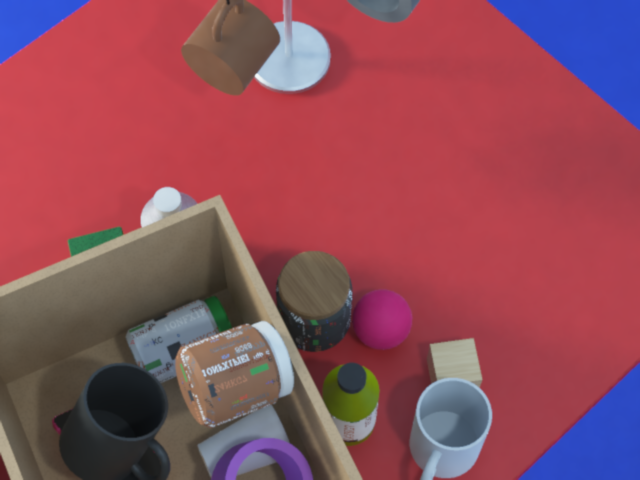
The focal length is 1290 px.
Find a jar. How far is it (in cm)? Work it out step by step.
Pixel: (234, 373)
Endpoints: (182, 392), (287, 352)
Size in the image = √((287 − 182)² + (392 − 352)²) = 112 px
Actual size ≈ 11.4 cm
Depth = focal length × actual size ÷ size in the image = 1290 × 11.4 ÷ 112 = 131.3 cm
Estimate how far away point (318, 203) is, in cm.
159.4
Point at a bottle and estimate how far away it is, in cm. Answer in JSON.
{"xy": [352, 401], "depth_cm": 135.5}
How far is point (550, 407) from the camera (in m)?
1.484
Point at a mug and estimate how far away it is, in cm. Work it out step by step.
Pixel: (231, 45)
Endpoints: (201, 22), (261, 67)
Size in the image = √((261 − 201)² + (67 − 22)²) = 75 px
Actual size ≈ 8.3 cm
Depth = focal length × actual size ÷ size in the image = 1290 × 8.3 ÷ 75 = 142.8 cm
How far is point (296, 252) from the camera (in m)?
1.566
